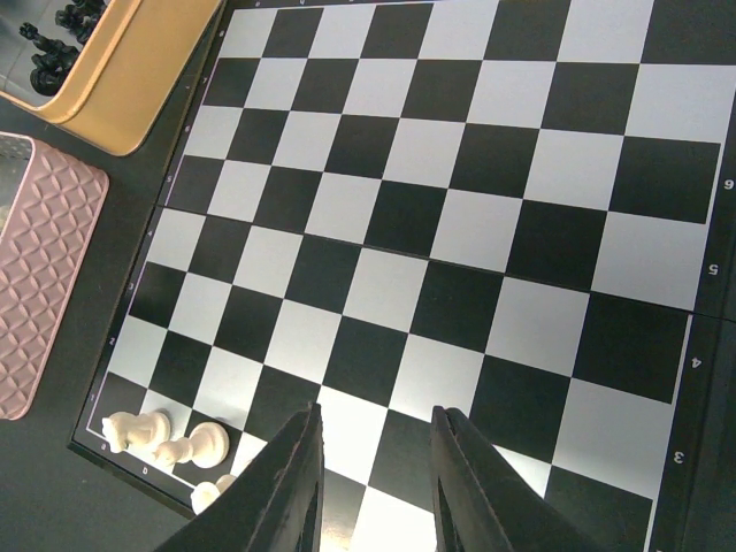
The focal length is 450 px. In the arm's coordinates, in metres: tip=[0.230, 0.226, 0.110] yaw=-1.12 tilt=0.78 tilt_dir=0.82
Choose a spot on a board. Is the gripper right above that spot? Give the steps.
Board: pixel (449, 204)
Spot straight below the gripper: (450, 418)
Offset right in the picture: about 0.005 m
Offset up in the picture: about 0.088 m
Picture right, in the arm's axes = (cos(yaw), sin(yaw)) = (cos(-1.12), sin(-1.12)) = (0.436, -0.900)
Picture up, in the arm's axes = (-sin(yaw), cos(yaw)) = (0.900, 0.436)
Move = offset right * picture right + offset up * picture up = 0.005 * (0.436, -0.900) + 0.088 * (0.900, 0.436) = (0.081, 0.034) m
New position = tip + move = (0.230, 0.226) + (0.081, 0.034) = (0.311, 0.260) m
Distance to move = sqrt(0.081^2 + 0.034^2) = 0.088 m
Lined up (within 0.02 m)? 0.088 >= 0.02, so no
